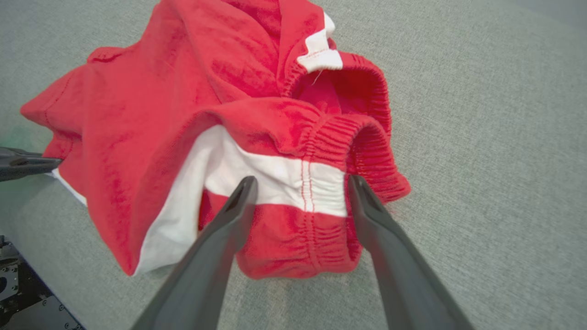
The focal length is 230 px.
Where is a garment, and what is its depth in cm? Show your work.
Location: (262, 69)
Edges: (108, 246), (361, 57)
Span in the image = sqrt((361 - 108)^2 + (246 - 57)^2) = 316 px
Physical span ≈ 17.7 cm
Distance from the camera = focal length * physical span / span in the image = 230 * 17.7 / 316 = 12.9 cm
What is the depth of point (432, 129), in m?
0.158
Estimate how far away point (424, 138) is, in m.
0.156
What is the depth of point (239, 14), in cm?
15.2
